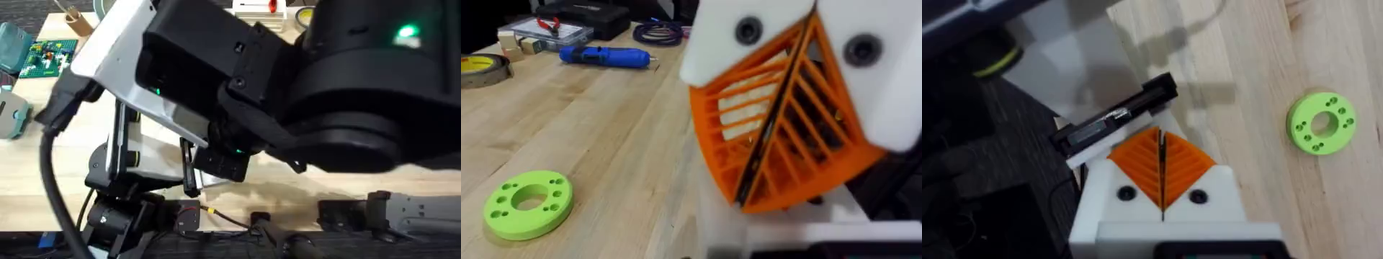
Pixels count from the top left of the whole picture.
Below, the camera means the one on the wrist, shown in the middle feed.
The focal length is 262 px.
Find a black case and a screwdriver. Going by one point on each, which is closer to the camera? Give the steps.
Black case: at (580, 11), depth ≈ 76.3 cm
Screwdriver: at (605, 56), depth ≈ 60.2 cm
Depths: 60.2 < 76.3
Answer: screwdriver
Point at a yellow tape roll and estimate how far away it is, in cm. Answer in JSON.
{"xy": [483, 68], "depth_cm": 53.3}
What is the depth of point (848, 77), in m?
0.105
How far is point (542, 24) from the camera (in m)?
0.688
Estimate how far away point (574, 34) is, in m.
0.681
